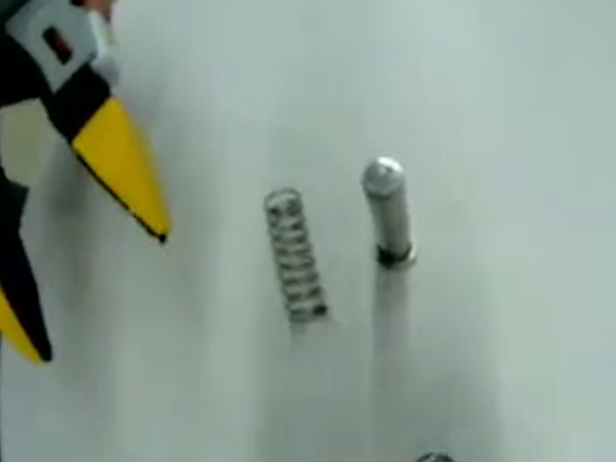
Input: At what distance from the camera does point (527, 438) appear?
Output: 4.9 inches
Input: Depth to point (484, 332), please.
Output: 5.6 inches
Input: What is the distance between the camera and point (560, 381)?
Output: 5.0 inches
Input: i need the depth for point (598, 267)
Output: 5.5 inches
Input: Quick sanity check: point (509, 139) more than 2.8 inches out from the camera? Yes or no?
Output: yes
